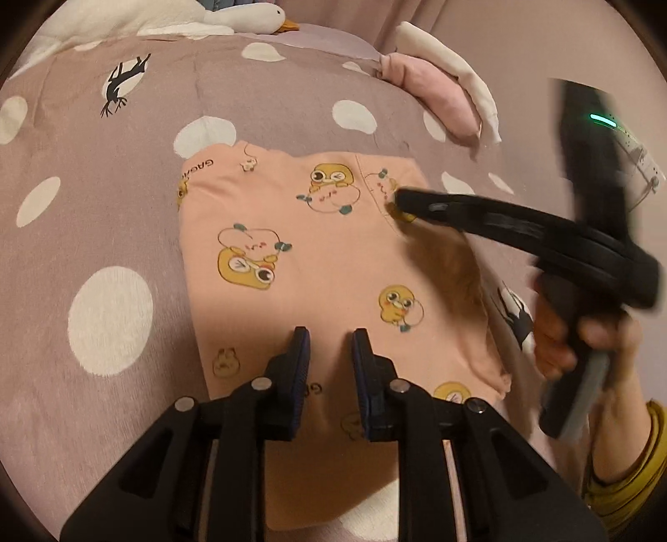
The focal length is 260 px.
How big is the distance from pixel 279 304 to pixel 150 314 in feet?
0.252

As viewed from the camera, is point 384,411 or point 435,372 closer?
point 384,411

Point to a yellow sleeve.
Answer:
(638, 479)

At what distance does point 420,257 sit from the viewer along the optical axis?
0.538 feet

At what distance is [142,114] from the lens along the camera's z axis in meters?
0.181

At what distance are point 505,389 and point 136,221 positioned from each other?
293mm

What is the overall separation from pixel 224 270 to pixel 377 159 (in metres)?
0.151

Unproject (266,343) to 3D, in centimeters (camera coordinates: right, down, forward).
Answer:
(-3.1, 3.2, 11.2)

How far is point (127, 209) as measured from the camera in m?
0.143

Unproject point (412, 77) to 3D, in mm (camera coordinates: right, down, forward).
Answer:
(137, -342, 335)

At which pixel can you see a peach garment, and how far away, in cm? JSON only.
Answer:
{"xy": [317, 249], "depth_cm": 14.6}

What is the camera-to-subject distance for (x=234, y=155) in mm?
155

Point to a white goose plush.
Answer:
[233, 17]

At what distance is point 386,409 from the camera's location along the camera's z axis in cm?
7.2

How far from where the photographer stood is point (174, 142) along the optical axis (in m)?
0.193

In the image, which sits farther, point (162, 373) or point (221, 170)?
point (221, 170)

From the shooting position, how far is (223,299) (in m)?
0.114

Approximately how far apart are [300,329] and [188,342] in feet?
0.206

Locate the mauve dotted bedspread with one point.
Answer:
(104, 207)

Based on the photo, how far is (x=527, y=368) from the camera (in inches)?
6.80

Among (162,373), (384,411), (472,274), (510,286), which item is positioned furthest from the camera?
(510,286)
